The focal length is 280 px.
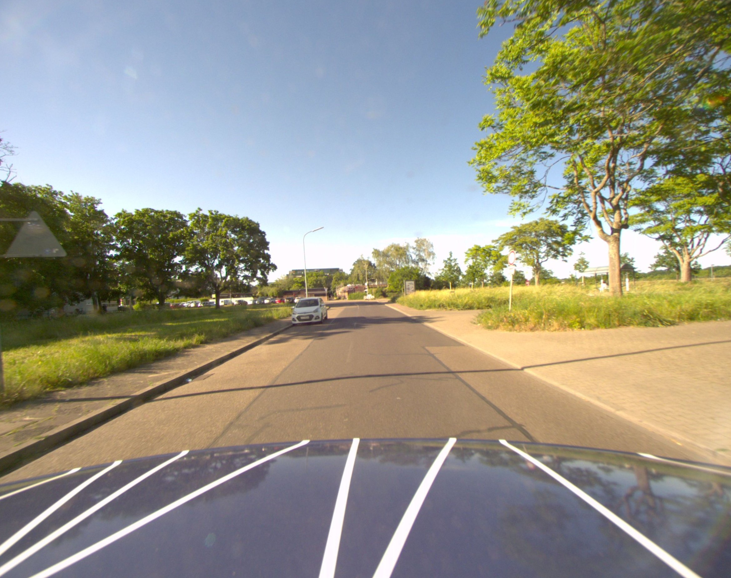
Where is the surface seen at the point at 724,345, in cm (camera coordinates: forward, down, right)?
(664, 127, 806)

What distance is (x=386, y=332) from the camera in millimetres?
11877

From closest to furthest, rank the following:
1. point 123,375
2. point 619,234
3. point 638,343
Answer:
point 123,375 → point 638,343 → point 619,234

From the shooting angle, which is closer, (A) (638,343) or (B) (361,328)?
(A) (638,343)

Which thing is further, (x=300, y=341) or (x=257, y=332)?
(x=257, y=332)

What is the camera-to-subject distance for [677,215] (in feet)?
93.5

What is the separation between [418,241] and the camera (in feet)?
224

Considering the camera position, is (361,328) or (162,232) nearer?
(361,328)

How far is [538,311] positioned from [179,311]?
23532mm

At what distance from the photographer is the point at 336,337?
35.6ft

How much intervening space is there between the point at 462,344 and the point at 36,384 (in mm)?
10088

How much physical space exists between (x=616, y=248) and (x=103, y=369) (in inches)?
662

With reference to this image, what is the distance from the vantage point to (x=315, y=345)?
31.3 ft

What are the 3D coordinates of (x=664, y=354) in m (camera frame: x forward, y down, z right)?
(6.28, 1.42, 6.40)

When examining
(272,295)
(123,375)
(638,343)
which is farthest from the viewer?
(272,295)

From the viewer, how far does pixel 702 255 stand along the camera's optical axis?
2814 cm

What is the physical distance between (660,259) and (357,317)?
278ft

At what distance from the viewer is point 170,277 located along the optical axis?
1959 inches

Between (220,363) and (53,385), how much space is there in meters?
3.08

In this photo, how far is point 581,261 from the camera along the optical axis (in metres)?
39.2

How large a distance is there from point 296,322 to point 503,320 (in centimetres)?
990

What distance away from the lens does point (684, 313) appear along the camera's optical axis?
9505 mm

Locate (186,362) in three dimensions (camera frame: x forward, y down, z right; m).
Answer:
(7.56, 2.01, -4.90)
